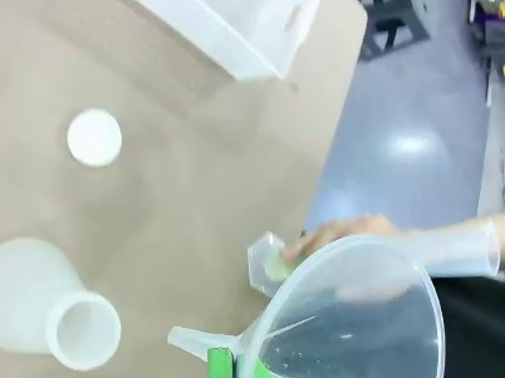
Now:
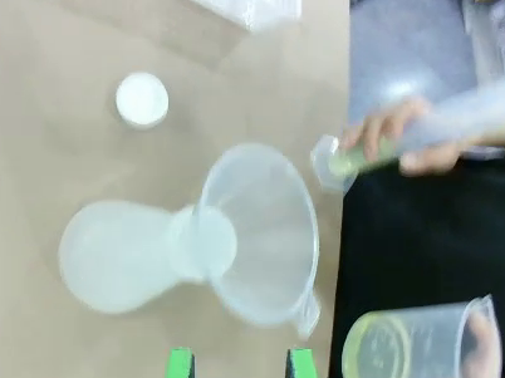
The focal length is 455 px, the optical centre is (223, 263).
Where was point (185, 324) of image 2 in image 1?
[88, 373]
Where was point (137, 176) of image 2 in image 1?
[71, 217]
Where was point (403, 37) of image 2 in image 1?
[421, 97]
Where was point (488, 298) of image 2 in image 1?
out of view
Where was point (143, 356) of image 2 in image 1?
out of view
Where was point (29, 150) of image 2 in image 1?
out of view
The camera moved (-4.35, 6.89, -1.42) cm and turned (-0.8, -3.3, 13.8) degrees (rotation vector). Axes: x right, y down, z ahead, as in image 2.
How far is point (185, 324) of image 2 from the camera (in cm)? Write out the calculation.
Same point in image 1: (88, 373)
Lens distortion: too large to triangulate
Estimated depth: about 45.9 cm
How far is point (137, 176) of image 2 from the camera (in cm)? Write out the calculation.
Same point in image 1: (71, 217)
Lens distortion: too large to triangulate
Estimated depth: about 43.7 cm
